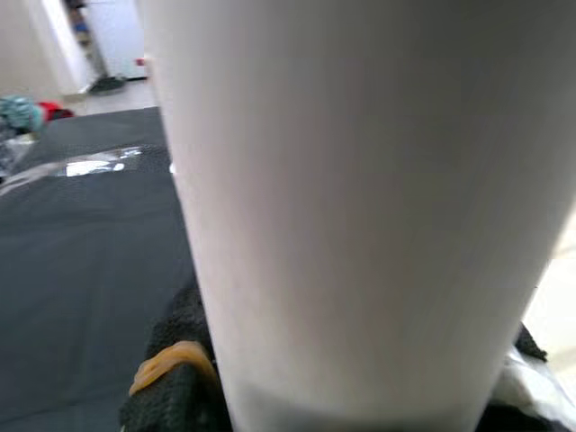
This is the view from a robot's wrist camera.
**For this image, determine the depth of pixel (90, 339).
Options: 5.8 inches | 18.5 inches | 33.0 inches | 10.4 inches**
10.4 inches

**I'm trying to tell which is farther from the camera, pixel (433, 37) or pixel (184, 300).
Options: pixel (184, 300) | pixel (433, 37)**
pixel (184, 300)

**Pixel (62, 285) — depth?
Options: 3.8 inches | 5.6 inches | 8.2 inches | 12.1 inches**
12.1 inches

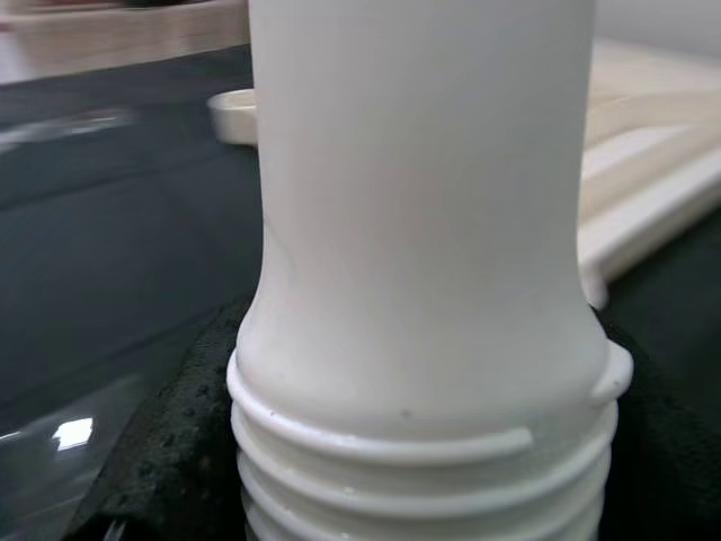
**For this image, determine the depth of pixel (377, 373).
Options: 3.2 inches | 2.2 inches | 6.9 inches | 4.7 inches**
2.2 inches

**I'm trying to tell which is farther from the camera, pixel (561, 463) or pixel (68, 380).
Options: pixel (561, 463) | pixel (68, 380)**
pixel (68, 380)

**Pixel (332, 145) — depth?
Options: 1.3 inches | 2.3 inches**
2.3 inches

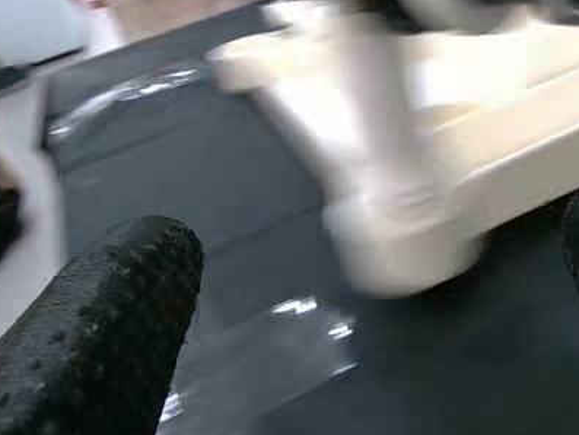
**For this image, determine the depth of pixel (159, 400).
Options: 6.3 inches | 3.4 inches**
3.4 inches

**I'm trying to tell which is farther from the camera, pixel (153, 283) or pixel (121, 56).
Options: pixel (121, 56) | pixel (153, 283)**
pixel (121, 56)

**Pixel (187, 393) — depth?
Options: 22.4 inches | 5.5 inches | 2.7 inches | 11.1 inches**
11.1 inches

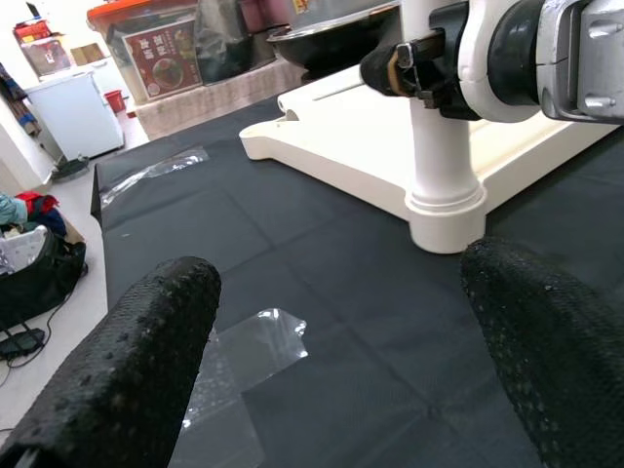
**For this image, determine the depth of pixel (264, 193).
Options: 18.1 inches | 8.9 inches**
18.1 inches

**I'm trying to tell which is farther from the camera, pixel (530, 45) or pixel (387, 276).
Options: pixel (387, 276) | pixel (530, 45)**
pixel (387, 276)

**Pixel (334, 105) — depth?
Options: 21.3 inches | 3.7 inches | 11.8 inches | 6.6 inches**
21.3 inches

